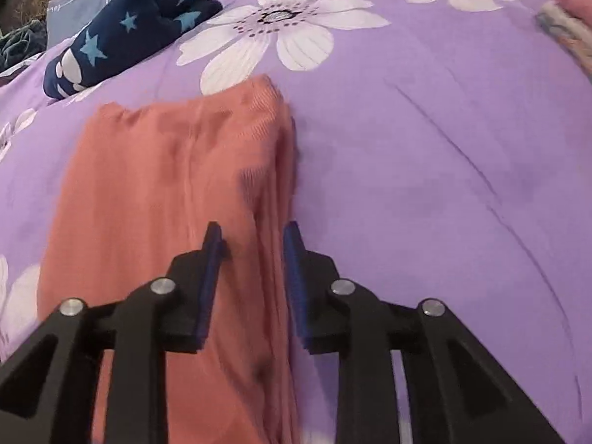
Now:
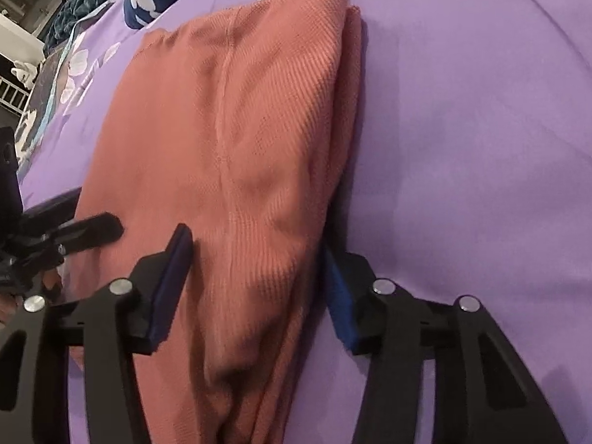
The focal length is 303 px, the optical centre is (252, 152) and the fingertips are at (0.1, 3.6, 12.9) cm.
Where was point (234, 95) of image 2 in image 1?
[196, 176]
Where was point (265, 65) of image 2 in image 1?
[224, 153]
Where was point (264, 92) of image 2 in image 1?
[223, 177]
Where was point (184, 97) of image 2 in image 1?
[149, 173]
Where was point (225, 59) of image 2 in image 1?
[188, 144]
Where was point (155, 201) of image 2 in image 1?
[122, 266]
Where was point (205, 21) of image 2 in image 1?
[169, 108]
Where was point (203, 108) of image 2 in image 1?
[169, 186]
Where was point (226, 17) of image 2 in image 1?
[189, 108]
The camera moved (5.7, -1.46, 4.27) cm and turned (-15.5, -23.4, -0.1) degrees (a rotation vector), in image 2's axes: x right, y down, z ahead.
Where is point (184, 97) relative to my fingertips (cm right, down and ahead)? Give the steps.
Same point in image 1: (149, 173)
Lens distortion: small
With the camera's turn undone = (149, 173) rotated by (15.5, 23.4, 0.1) degrees = (277, 90)
Parallax in x = 277 − 184 = 93 px
Pixels from centre = 277 − 252 = 25 px
Depth = (focal length × move right − pixels from centre × move ahead) / parallax = (303 × 5.7 − 25 × 4.27) / 93 = (1727.1 − 106.75) / 93 = 1620.35 / 93 = 17.4 cm
Right of the camera ≈ -4.0 cm
Down from the camera ≈ -3.3 cm
Offset = (right, down, depth) − fingertips = (-4.0, -3.3, 17.4) − (0.1, 3.6, 12.9) = (-4.1, -6.9, 4.5) cm
Would closing now pinch that exact spot? no
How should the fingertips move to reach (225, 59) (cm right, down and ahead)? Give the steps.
Same point in image 1: (188, 144)
Lens distortion: small
With the camera's turn undone = (188, 144) rotated by (15.5, 23.4, 0.1) degrees = (314, 58)
Parallax in x = 314 − 225 = 89 px
Pixels from centre = 314 − 252 = 62 px
Depth = (focal length × move right − pixels from centre × move ahead) / parallax = (303 × 5.7 − 62 × 4.27) / 89 = (1727.1 − 264.74) / 89 = 1462.36 / 89 = 16.4 cm
Right of the camera ≈ -1.5 cm
Down from the camera ≈ -5.3 cm
Offset = (right, down, depth) − fingertips = (-1.5, -5.3, 16.4) − (0.1, 3.6, 12.9) = (-1.6, -8.9, 3.5) cm
Would closing now pinch that exact spot? no
